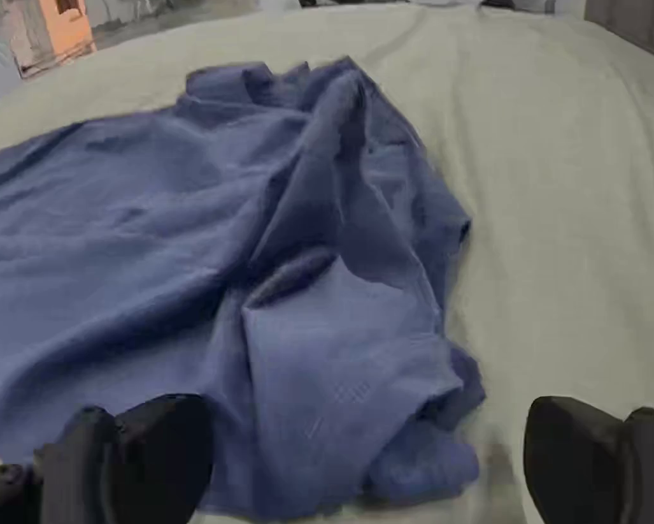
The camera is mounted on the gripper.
whats closer to the camera the spot at x=113, y=350 or the spot at x=529, y=284 The spot at x=529, y=284
How far apart are the spot at x=554, y=273 and the spot at x=456, y=338 in real space, point to point? 6.6 cm
Which of the spot at x=589, y=174 or the spot at x=456, y=338 is the shorter distance from the camera? The spot at x=456, y=338
Estimate the distance from the camera to the spot at x=483, y=30. 50.9 cm
Tell me the distance between the spot at x=113, y=350 and the spot at x=589, y=174. 34.1 cm
